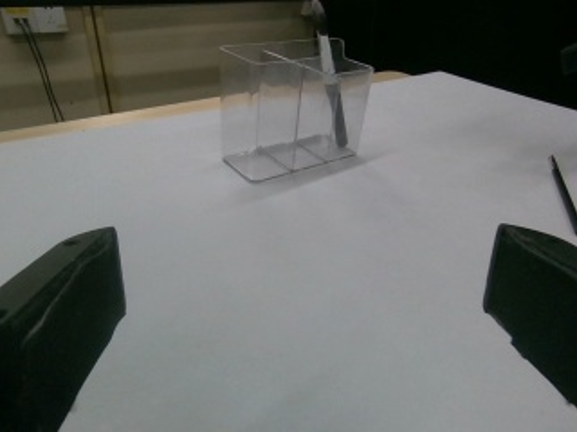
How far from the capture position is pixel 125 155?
36.0 centimetres

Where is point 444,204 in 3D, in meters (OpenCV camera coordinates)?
(0.128, -0.010, 0.331)

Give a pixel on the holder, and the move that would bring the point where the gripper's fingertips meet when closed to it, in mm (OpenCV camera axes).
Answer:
(296, 108), offset (3, -95, 205)

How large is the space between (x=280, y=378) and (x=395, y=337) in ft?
0.22

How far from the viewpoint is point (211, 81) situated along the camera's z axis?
1626mm

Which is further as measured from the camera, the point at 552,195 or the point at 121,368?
the point at 552,195

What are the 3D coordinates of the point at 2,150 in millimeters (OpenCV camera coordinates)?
(-269, -62, 350)

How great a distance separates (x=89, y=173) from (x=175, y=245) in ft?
0.43

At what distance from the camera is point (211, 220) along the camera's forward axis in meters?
0.29

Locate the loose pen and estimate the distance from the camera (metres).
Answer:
[565,195], 0.352 metres

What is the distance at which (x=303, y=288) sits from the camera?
9.31 inches

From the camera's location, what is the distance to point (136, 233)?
26.6cm

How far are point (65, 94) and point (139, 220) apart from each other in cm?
127.3

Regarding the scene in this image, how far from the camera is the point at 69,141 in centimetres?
37.7

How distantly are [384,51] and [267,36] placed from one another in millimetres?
525

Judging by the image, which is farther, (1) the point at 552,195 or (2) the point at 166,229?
(1) the point at 552,195

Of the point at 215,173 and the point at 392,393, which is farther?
the point at 215,173

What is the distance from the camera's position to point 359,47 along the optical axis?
4.904 ft

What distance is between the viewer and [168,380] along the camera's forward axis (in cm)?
17.8
